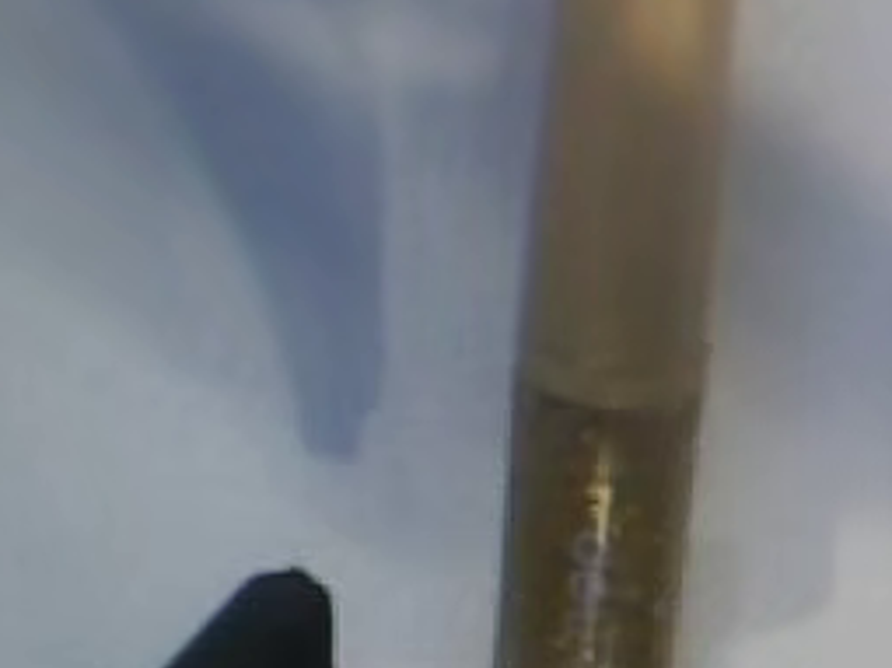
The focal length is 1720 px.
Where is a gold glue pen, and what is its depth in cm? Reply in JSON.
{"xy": [610, 386], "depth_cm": 11.9}
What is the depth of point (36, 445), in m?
0.131
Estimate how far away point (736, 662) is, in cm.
14.1
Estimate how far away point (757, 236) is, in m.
0.127
